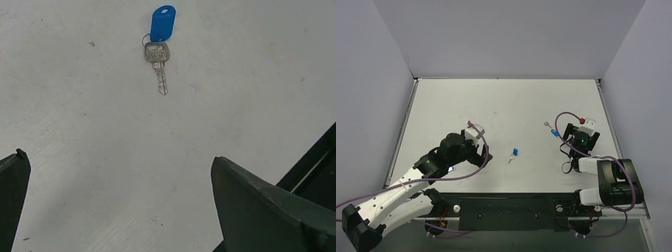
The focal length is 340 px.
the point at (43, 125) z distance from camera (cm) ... 29.4
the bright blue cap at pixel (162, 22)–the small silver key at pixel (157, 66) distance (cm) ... 4.4
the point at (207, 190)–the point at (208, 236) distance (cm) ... 4.3
